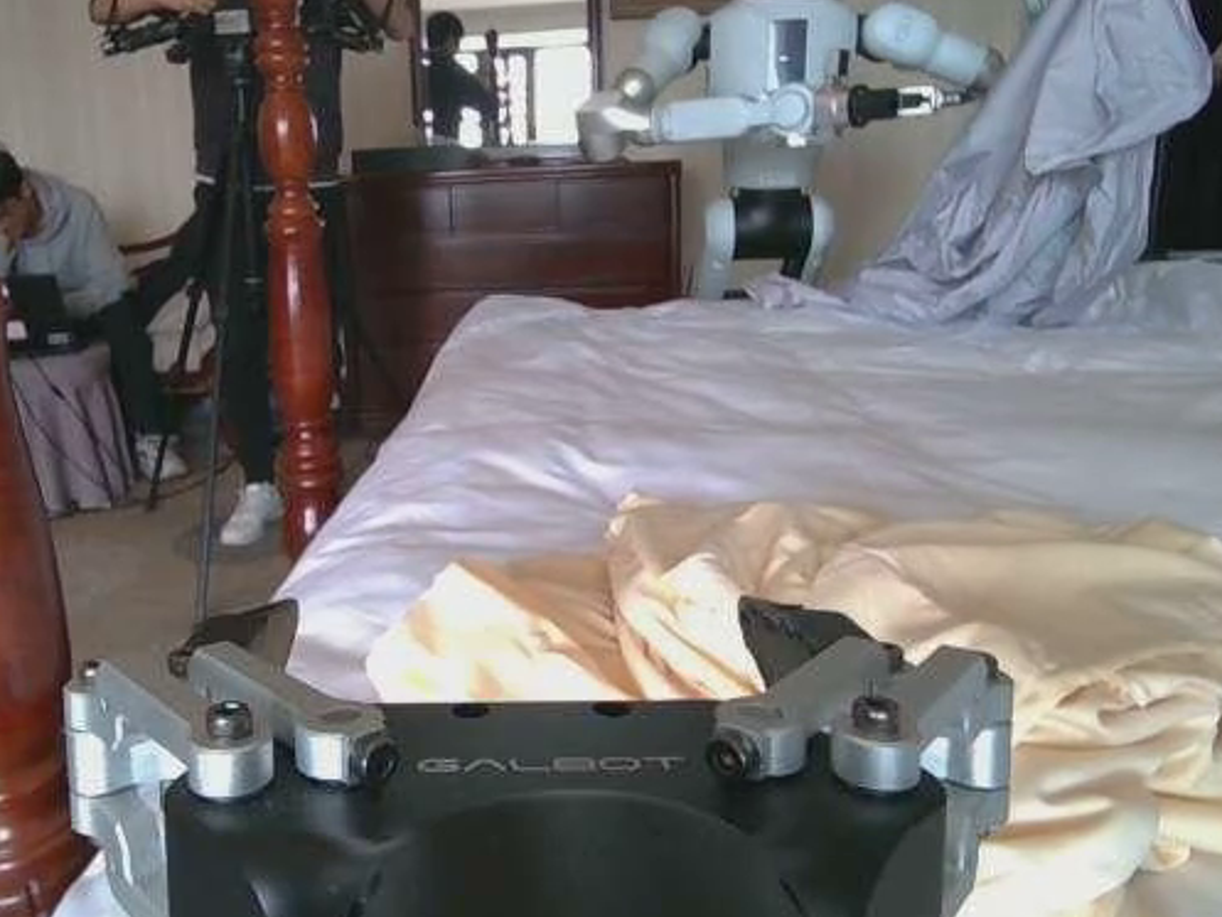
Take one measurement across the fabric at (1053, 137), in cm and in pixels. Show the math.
Real size ≈ 26.9 cm
Edge pixels: (991, 94), (1147, 201)
Size in the image = sqrt((1147 - 991)^2 + (201 - 94)^2) = 189 px
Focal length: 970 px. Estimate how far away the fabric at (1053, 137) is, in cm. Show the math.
Distance = focal length * real size / size in the image = 970 * 26.9 / 189 = 138.1 cm
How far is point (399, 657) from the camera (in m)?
0.430
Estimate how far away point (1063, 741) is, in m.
0.367
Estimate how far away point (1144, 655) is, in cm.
38.9
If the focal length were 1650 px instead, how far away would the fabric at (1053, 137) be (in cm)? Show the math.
Distance = focal length * real size / size in the image = 1650 * 26.9 / 189 = 234.8 cm
